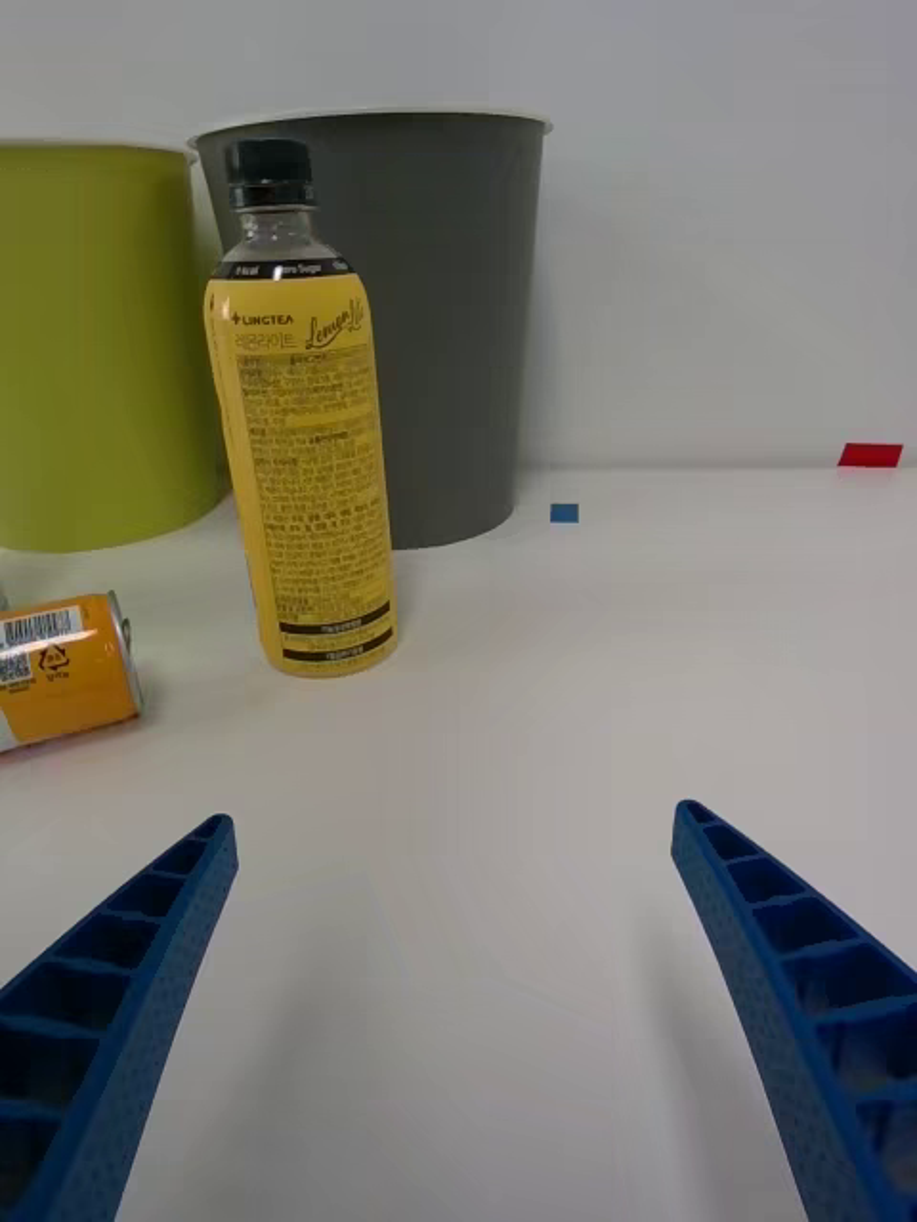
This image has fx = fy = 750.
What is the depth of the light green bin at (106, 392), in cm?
43.2
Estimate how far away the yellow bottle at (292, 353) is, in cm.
28.1
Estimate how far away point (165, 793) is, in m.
0.268
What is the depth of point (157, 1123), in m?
0.167
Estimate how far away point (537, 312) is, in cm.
55.5
